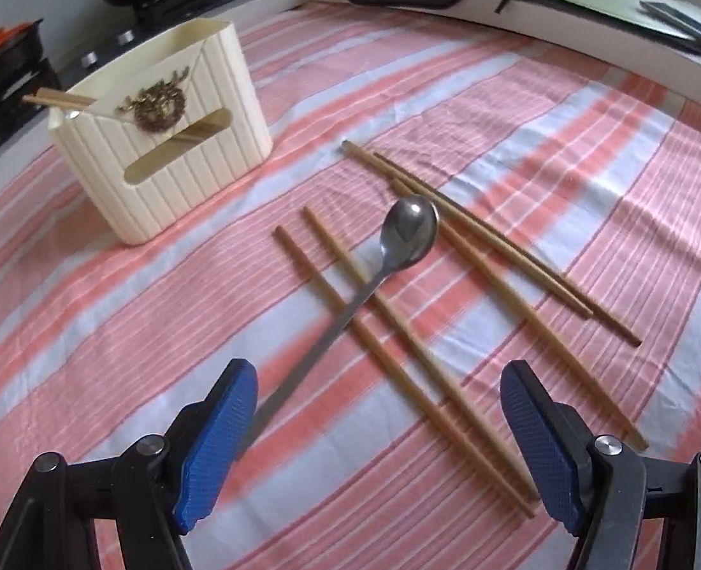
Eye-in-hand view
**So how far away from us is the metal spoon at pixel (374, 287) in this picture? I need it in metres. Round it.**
about 0.22 m

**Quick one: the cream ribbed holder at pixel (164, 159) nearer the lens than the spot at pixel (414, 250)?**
no

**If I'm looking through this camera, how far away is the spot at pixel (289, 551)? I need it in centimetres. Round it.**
about 15 cm

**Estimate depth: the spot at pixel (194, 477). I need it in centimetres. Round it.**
about 7 cm

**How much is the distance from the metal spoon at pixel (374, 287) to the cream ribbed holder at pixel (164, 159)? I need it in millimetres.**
about 189 mm

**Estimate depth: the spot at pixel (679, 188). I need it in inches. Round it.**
about 9 in

